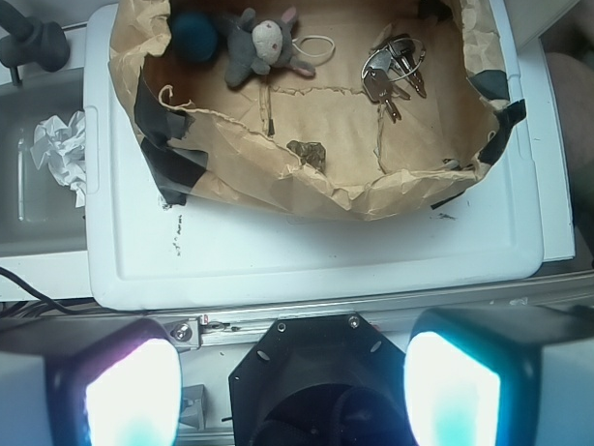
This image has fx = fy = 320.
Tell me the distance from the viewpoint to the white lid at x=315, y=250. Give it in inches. about 11.2 inches
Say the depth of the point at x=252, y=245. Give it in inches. about 11.1 inches
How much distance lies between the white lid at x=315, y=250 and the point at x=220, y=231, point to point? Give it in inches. about 3.4 inches
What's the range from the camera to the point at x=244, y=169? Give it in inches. about 6.8 inches
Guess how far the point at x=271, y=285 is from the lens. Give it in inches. about 11.1 inches
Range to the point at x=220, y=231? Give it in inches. about 11.2 inches
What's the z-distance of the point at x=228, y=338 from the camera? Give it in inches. about 10.9 inches
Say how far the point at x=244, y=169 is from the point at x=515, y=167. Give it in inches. about 10.3 inches
